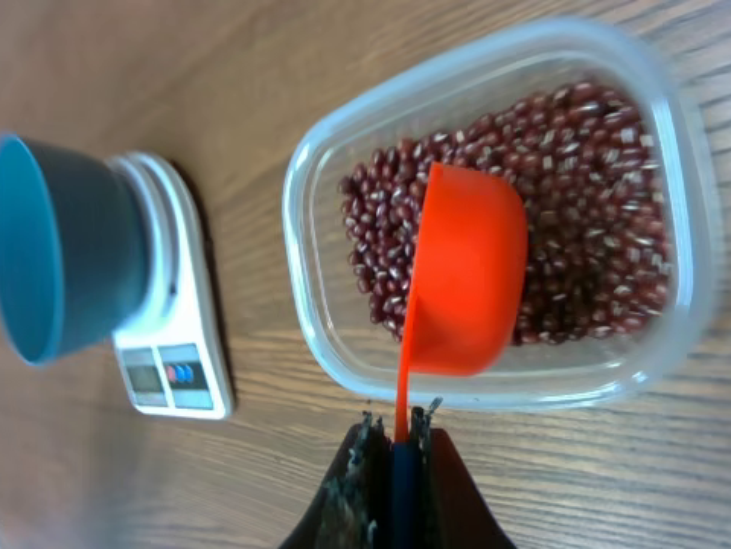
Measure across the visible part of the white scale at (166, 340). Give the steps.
Actual size ≈ 21.5 cm
Edge pixels: (134, 153), (181, 414)
Apparent size = √((181 - 134)² + (414 - 153)²) = 265 px
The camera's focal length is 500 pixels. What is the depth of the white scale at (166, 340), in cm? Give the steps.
Distance = focal length × actual size / apparent size = 500 × 21.5 / 265 = 40.6 cm
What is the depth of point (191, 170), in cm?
39.6
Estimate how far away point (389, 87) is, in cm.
17.9
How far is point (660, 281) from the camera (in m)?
0.163
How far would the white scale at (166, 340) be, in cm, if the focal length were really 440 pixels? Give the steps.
Distance = focal length × actual size / apparent size = 440 × 21.5 / 265 = 35.7 cm
